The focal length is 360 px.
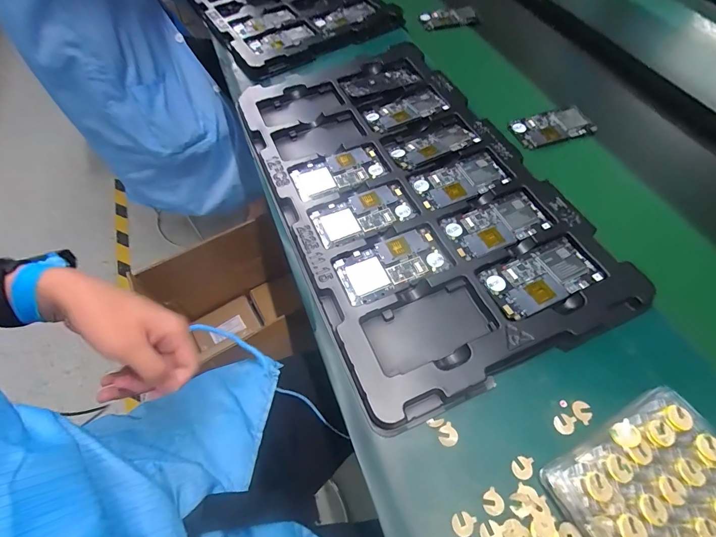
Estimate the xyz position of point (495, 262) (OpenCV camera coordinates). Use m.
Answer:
(0.159, -0.007, 0.420)

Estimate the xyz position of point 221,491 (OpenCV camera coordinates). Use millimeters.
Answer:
(-143, 233, 378)

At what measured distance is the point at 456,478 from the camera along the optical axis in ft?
1.059

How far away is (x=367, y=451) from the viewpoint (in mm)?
339

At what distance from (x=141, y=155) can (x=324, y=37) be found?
23.01 inches

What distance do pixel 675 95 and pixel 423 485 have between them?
45.93 inches

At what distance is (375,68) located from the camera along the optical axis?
2.000 feet

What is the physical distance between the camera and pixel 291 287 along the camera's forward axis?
3.642 feet

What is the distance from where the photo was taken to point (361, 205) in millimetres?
482

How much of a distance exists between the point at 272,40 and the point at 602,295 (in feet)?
2.375

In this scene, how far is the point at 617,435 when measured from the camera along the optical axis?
11.93 inches

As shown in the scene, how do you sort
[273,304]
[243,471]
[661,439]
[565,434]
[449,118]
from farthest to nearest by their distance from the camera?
[273,304] → [449,118] → [243,471] → [565,434] → [661,439]

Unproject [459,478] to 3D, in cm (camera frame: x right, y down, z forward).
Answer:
(9.0, 18.7, 32.3)

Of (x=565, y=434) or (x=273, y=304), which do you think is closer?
(x=565, y=434)

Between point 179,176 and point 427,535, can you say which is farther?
point 179,176

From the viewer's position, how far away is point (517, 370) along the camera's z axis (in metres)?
0.368

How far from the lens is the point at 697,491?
28.6cm

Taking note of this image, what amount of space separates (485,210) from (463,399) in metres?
0.238

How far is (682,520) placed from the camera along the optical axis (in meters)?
0.276

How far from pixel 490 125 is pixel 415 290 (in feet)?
0.991

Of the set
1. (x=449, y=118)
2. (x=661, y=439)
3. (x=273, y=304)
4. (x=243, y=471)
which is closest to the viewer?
(x=661, y=439)

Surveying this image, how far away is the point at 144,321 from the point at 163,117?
2.518 ft

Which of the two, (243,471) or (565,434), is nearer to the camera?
(565,434)
